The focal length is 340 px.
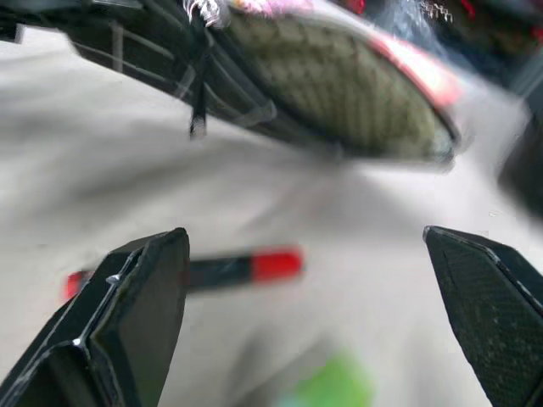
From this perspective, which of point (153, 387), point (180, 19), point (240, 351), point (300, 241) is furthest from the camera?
point (300, 241)

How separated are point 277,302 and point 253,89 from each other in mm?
116

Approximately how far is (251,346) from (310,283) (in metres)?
0.053

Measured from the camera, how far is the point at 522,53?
0.853 metres

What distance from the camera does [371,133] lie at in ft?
0.605

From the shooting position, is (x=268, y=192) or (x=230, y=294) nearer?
(x=230, y=294)

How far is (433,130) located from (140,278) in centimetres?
16.5

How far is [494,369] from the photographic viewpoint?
7.0 centimetres

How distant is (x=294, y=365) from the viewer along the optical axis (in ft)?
0.548

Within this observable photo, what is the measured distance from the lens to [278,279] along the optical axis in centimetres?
19.9

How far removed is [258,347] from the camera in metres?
0.170

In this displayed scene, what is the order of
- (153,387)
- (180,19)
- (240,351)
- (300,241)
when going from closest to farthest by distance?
(153,387), (180,19), (240,351), (300,241)

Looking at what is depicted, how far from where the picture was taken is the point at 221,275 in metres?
0.183

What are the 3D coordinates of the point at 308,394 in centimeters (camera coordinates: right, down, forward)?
(1.8, 8.5, 14.7)

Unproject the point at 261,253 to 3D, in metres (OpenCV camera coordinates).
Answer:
(-0.004, 0.029, 0.197)

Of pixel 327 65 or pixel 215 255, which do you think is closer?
pixel 327 65

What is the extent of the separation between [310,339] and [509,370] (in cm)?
12.3

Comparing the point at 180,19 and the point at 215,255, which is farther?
the point at 215,255

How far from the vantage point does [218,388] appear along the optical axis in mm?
151

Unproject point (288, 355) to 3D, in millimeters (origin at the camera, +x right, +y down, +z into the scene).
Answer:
(10, 78, 170)

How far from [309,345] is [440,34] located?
0.951 meters

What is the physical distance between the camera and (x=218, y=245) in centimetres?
20.6

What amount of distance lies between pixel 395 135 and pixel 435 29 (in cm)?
86.4
